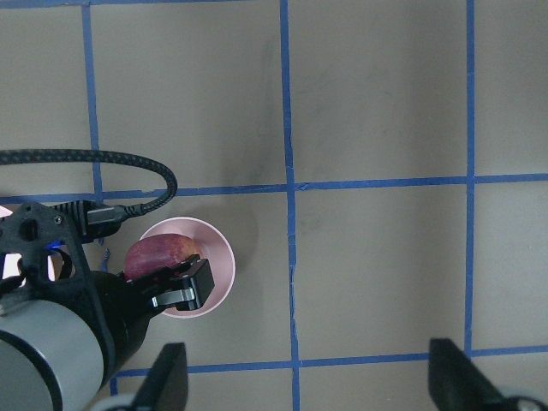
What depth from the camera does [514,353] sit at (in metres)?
0.542

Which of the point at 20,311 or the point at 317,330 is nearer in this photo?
the point at 20,311

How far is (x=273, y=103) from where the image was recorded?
1.637 feet

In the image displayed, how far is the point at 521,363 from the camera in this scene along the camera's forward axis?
0.544m

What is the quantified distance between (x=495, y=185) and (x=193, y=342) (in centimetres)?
44.7

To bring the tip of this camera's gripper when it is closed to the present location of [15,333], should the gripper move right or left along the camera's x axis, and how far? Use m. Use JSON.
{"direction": "left", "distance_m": 0.143}

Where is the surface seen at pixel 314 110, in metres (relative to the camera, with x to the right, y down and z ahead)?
(0.050, -0.121, 0.502)

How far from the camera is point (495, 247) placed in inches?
20.74

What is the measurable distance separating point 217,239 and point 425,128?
29.9 cm

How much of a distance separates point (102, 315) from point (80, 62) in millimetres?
366

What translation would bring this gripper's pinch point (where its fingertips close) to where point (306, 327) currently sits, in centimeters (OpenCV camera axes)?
(3.0, 10.2, 36.8)

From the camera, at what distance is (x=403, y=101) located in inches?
19.86

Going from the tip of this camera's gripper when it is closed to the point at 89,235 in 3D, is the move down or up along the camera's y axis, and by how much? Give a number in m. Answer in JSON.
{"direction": "up", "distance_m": 0.037}

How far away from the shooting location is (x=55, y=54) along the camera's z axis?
0.484 m

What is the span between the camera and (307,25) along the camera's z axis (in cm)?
49.1

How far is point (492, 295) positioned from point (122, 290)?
0.476m

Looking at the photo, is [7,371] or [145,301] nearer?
[7,371]

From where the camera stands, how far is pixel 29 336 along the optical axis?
0.665 feet

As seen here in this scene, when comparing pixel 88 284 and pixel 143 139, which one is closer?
pixel 88 284

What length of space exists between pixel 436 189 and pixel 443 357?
41.9cm

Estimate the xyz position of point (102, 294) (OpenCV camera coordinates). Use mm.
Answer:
(-114, 58, 263)

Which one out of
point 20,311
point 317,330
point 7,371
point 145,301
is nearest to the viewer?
point 7,371

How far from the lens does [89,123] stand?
1.619 ft

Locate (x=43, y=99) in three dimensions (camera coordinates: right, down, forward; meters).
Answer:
(-0.286, -0.132, 0.489)

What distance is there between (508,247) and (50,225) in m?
0.531

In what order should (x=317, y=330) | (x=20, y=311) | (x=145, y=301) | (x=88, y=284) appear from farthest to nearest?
1. (x=317, y=330)
2. (x=145, y=301)
3. (x=88, y=284)
4. (x=20, y=311)

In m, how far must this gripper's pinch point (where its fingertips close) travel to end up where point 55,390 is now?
0.135
